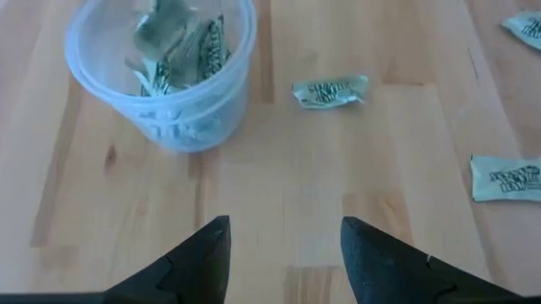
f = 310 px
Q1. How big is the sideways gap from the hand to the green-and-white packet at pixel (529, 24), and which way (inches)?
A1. right: 8.6 inches

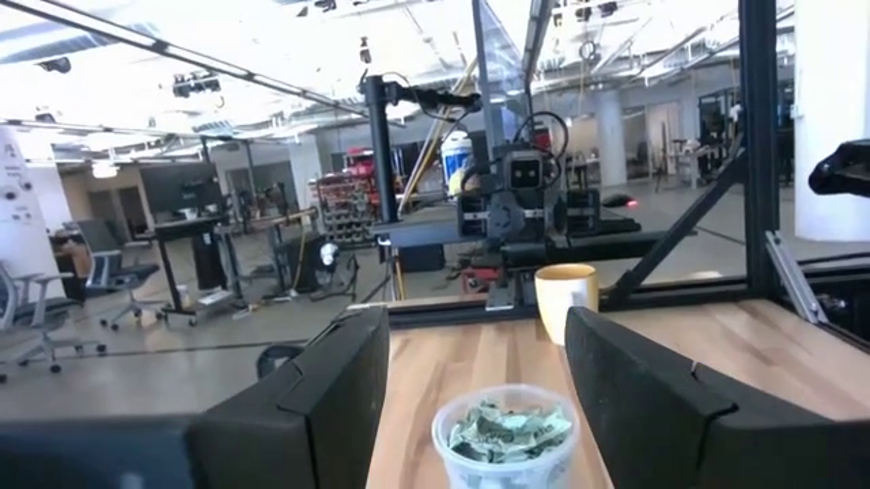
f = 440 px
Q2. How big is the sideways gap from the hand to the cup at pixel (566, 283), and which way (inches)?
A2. right: 5.6 inches

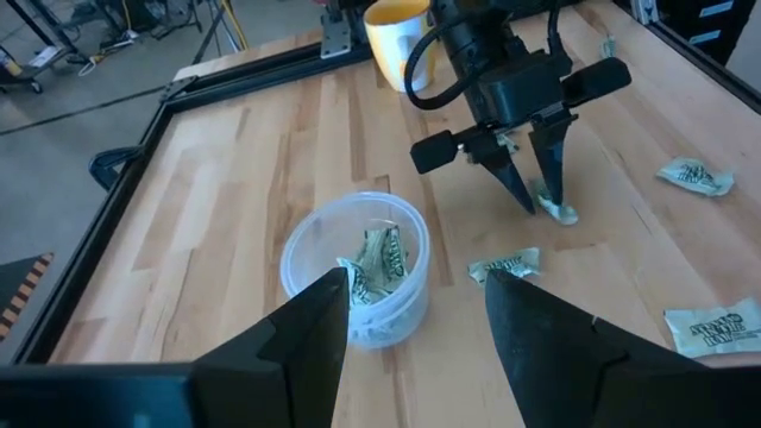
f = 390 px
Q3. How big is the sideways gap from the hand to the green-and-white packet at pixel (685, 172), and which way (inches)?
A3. right: 10.0 inches

